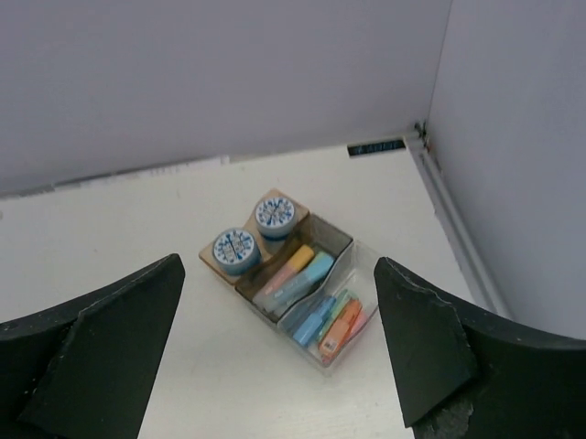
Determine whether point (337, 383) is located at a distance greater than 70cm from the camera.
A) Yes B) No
B
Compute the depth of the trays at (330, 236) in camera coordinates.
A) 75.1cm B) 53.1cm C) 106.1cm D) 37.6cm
B
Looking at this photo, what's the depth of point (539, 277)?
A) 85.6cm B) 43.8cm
B
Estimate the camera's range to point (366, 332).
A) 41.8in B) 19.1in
B
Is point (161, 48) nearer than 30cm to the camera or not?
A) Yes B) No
B
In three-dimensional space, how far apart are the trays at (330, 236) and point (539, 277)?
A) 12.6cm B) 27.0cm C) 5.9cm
B
